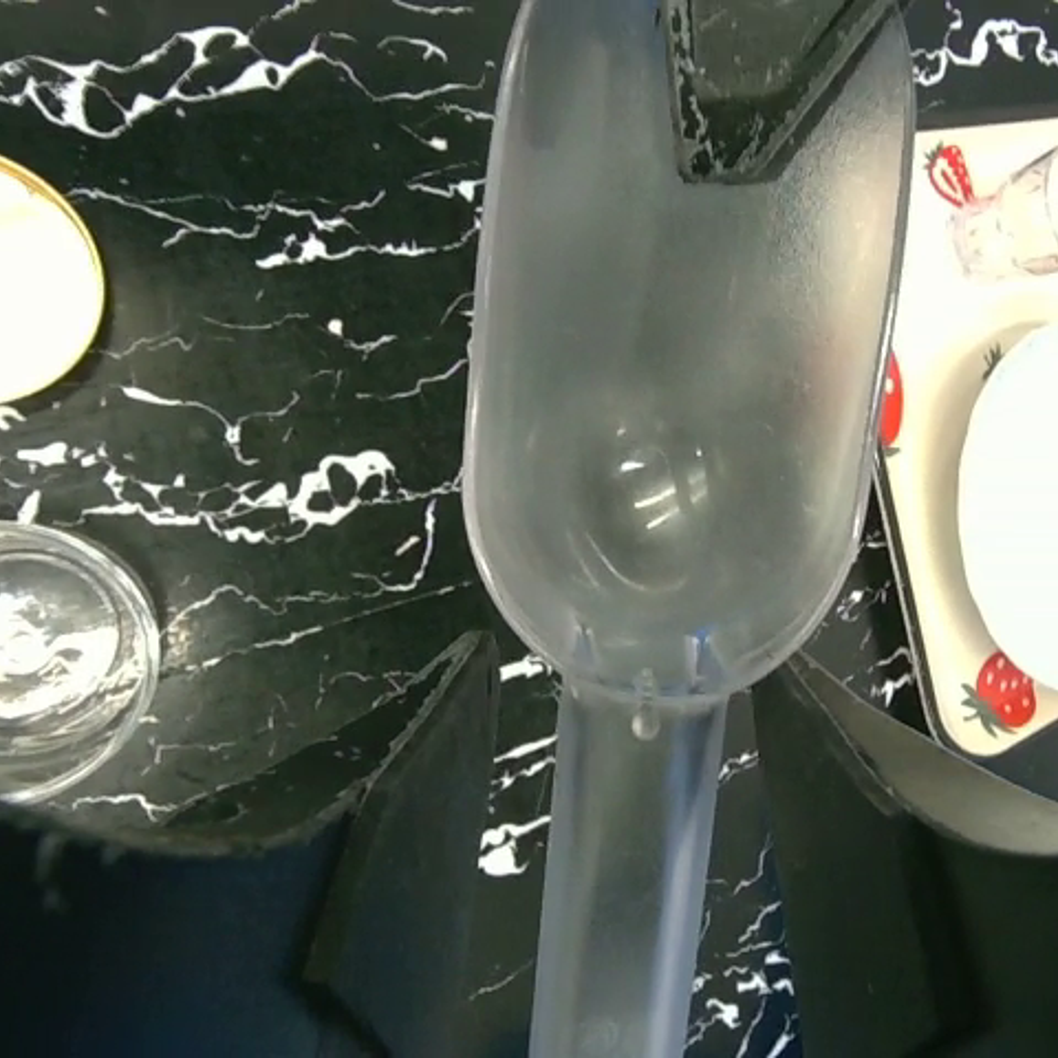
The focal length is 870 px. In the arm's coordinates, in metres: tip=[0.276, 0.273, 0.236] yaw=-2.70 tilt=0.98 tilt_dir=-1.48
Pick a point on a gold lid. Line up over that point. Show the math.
Gold lid: pixel (12, 265)
Spot straight below the gripper: (624, 650)
Gap right in the image ~ -0.122 m
Gap up in the image ~ 0.118 m
Image right, in the arm's axes = (cos(yaw), sin(yaw)) = (cos(-2.70), sin(-2.70)) = (-0.904, -0.427)
Image up, in the arm's axes = (-sin(yaw), cos(yaw)) = (0.427, -0.904)
Move = gap right * image right + gap up * image up = -0.122 * (-0.904, -0.427) + 0.118 * (0.427, -0.904) = (0.161, -0.055) m
Target = tip + move = (0.276, 0.273) + (0.161, -0.055) = (0.437, 0.218) m
Length of the move = sqrt(0.161**2 + (-0.055)**2) = 0.170 m
Lined up before moving (within 0.02 m)? 0.170 >= 0.02, so no
